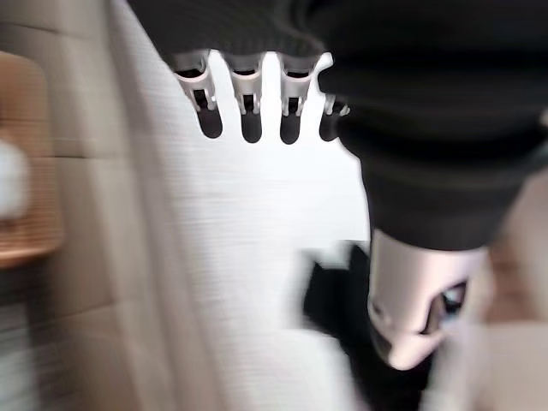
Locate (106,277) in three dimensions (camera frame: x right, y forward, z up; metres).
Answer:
(-0.241, 0.373, -0.080)

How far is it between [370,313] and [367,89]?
76mm

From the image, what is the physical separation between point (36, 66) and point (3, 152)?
0.453 feet

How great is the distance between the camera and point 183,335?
13.23 inches

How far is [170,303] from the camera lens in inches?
13.70

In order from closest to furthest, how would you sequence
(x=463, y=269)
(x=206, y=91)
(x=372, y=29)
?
(x=372, y=29) → (x=463, y=269) → (x=206, y=91)

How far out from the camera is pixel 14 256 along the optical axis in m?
0.334

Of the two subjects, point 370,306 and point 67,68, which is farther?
point 67,68

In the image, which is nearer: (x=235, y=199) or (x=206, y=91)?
(x=206, y=91)

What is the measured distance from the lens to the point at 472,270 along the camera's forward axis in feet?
0.255

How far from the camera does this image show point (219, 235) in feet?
1.101

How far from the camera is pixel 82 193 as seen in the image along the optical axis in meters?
0.385

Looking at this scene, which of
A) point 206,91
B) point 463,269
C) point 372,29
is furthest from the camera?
point 206,91

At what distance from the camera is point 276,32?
73 mm

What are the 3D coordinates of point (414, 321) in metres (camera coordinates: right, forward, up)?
(0.043, 0.085, -0.032)

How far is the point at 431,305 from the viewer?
81 millimetres

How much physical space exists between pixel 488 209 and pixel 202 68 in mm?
128

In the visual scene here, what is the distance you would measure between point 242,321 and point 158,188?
214 mm

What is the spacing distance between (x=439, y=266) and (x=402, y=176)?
0.029 m

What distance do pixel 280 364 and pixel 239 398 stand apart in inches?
2.28

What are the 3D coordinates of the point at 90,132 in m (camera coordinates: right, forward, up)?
(-0.287, 0.407, 0.134)

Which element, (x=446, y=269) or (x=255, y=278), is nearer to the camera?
(x=446, y=269)

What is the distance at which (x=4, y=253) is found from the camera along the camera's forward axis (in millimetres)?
324
